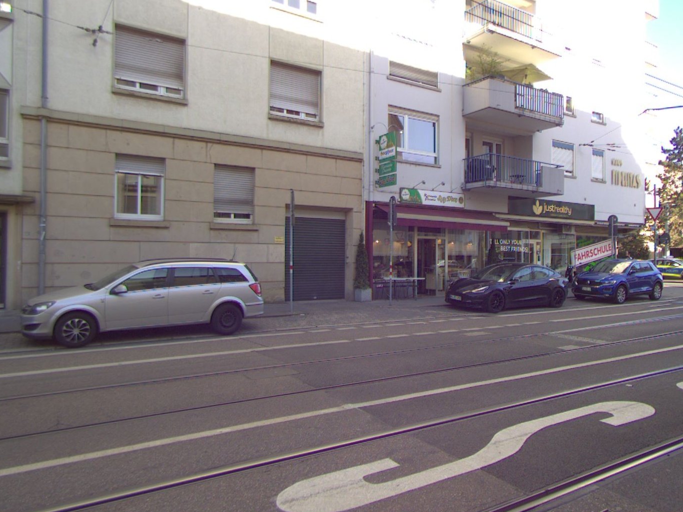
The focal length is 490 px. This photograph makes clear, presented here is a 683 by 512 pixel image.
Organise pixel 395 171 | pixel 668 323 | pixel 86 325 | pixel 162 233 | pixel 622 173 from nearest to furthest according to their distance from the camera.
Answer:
pixel 86 325 < pixel 668 323 < pixel 162 233 < pixel 395 171 < pixel 622 173

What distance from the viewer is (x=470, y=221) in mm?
17945

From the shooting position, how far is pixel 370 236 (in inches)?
699

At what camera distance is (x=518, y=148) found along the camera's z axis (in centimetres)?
2125

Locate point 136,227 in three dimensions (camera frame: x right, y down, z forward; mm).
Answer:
(-5327, -737, 13373)

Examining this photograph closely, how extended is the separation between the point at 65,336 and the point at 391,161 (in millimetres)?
10322

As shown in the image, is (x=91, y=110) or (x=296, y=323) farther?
(x=91, y=110)

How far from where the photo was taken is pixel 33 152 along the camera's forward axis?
484 inches

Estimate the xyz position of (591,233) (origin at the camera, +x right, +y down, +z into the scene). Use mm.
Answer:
(13379, -1172, 25281)

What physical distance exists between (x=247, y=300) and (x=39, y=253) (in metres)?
5.36

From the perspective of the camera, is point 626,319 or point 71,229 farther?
point 71,229

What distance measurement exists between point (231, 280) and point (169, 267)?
4.12 feet

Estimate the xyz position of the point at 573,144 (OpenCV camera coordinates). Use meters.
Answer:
(10.92, -5.05, 22.19)

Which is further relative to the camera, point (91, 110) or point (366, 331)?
point (91, 110)

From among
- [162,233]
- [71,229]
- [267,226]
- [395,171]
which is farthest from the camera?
[395,171]

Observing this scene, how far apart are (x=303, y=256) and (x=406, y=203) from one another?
440 cm

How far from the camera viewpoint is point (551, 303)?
1573 cm

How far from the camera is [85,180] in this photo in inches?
503

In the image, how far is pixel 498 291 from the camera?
47.5 ft

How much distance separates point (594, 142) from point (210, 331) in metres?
20.8

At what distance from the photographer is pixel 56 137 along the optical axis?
40.9 feet

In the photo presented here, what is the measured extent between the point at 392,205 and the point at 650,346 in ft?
34.4

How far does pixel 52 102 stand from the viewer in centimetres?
1247
